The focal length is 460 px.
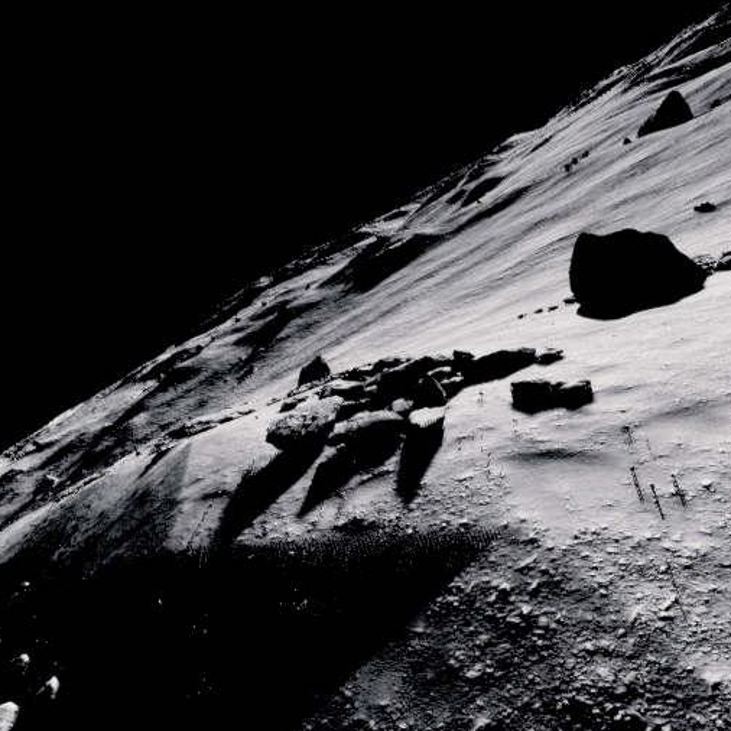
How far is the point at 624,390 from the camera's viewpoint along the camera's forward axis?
20.9 feet

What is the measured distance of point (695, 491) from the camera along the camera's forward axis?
404 cm

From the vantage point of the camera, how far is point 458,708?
3367 millimetres

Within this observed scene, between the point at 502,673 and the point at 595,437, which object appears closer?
the point at 502,673

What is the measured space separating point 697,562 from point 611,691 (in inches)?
47.1

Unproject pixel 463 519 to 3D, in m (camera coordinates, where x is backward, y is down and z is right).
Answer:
(-4.83, 1.64, 1.04)

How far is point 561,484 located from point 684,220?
135 feet

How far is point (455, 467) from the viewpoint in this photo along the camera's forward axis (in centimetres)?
587

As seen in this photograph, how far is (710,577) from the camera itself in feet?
10.6

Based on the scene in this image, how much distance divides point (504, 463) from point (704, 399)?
254 cm

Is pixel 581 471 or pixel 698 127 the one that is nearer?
pixel 581 471

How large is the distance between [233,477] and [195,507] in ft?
2.90

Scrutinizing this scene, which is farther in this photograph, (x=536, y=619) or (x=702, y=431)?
(x=702, y=431)

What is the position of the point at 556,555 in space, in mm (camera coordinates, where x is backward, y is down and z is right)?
(-3909, 1648, 1660)

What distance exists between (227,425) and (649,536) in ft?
41.8

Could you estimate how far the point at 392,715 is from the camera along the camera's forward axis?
3.62m

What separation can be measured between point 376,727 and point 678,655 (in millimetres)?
2296

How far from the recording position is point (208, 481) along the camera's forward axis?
30.4 ft

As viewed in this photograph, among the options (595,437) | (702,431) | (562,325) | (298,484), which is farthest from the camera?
(562,325)

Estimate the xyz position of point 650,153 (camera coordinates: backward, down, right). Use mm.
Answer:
(-75815, -35178, 47722)

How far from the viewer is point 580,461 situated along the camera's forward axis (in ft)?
16.6

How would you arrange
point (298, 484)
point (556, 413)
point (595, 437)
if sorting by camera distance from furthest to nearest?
point (298, 484)
point (556, 413)
point (595, 437)

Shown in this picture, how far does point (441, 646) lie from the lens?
3854mm
